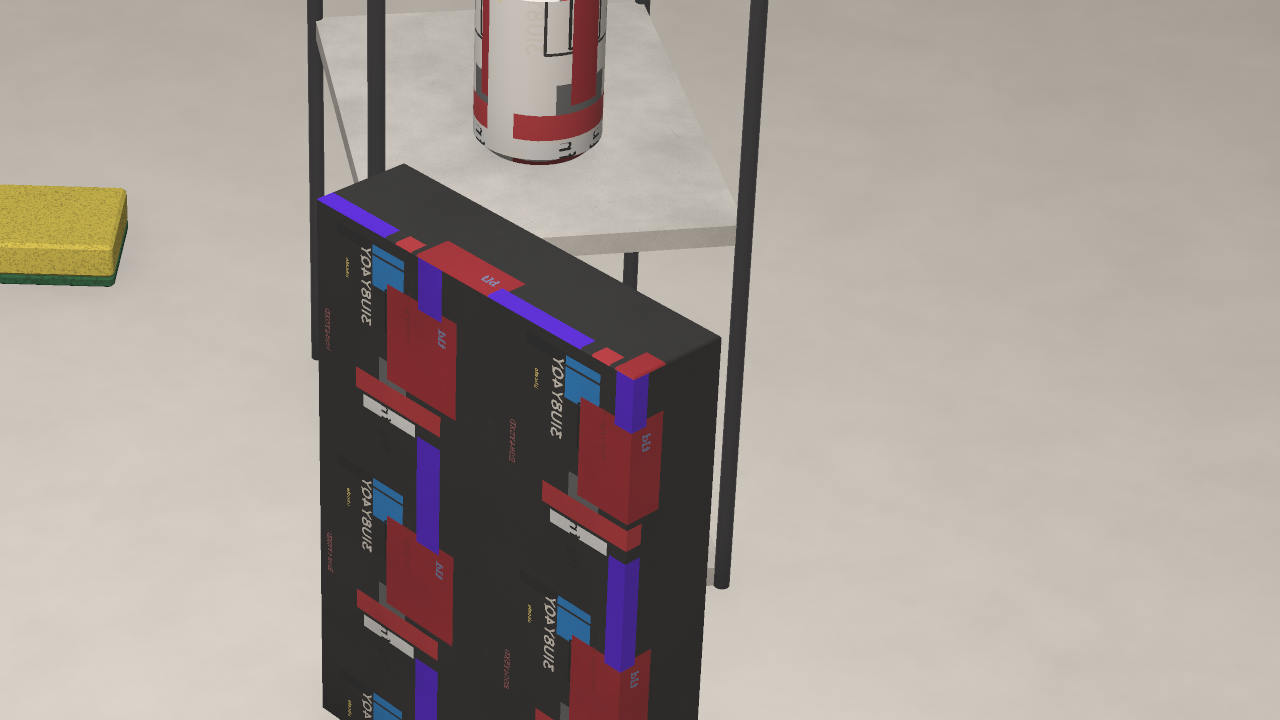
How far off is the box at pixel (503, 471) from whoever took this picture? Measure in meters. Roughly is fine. I'd estimate 1.4 meters.
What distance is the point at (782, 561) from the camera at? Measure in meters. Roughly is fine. Roughly 1.7 meters.
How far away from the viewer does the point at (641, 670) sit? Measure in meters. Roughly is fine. About 1.4 meters from the camera.
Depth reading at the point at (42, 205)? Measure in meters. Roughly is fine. 2.0 meters.
